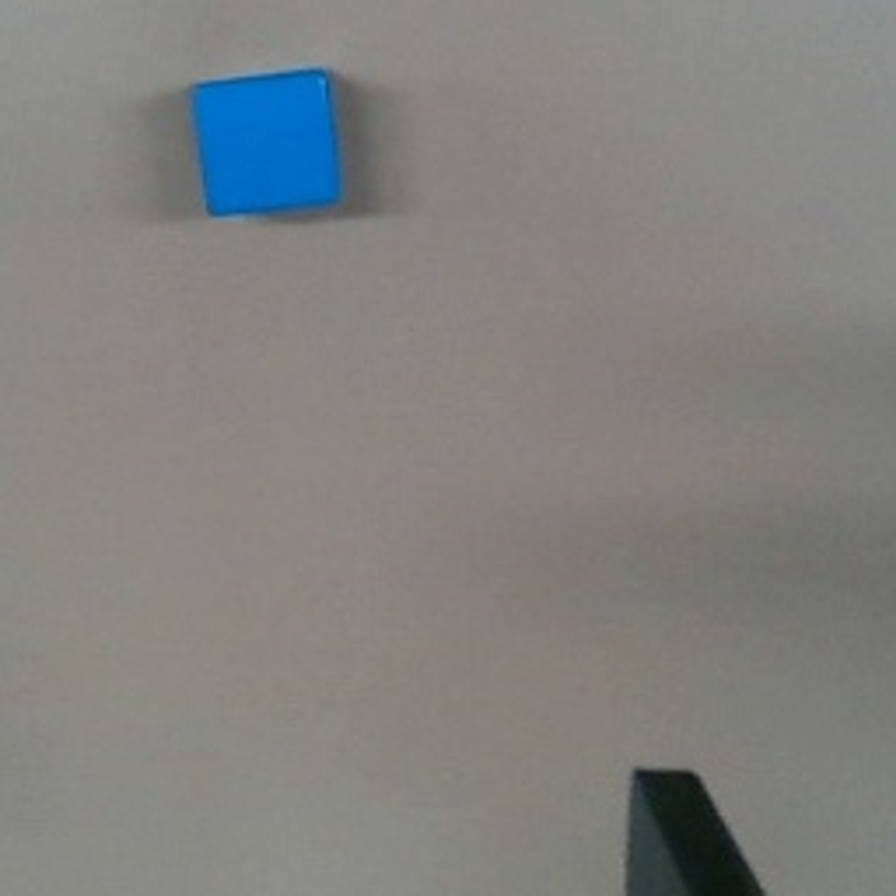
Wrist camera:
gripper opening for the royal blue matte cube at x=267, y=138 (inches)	1.9
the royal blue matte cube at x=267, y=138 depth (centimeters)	49.8
